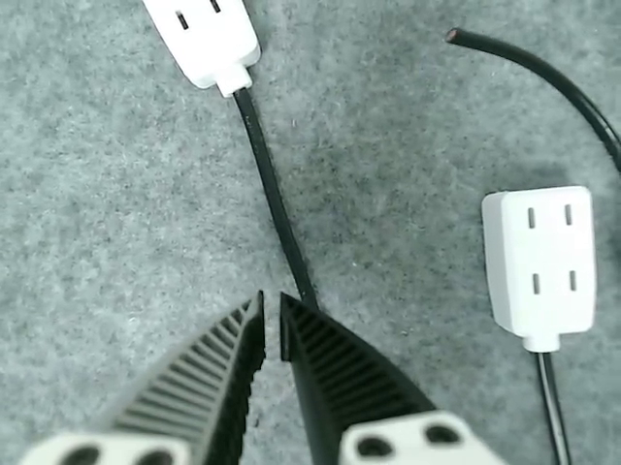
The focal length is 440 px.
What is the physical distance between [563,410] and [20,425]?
20.1 centimetres

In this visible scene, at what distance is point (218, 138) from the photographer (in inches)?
5.74

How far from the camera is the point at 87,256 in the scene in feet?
0.496

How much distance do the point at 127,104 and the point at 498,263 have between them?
134mm

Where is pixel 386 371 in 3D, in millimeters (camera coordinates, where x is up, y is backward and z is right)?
(-29, -91, 18)

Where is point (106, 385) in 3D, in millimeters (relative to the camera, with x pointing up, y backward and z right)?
(-56, -159, -70)

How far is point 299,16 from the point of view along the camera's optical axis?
0.483 ft

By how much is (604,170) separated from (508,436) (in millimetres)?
104

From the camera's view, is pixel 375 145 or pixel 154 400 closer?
pixel 154 400

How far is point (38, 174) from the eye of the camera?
14.7 centimetres

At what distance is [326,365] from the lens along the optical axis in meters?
0.095

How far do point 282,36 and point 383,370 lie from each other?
11.2 cm

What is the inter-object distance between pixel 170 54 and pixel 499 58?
0.110m

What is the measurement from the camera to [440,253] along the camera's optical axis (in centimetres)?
15.7

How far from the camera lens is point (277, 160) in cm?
15.1

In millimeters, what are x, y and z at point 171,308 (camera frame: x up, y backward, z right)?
(-28, -154, -46)

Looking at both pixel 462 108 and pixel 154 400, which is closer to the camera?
pixel 154 400

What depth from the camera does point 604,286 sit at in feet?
0.523

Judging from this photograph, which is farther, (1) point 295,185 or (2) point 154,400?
(1) point 295,185

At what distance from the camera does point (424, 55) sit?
15.1 centimetres

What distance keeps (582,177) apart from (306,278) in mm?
103
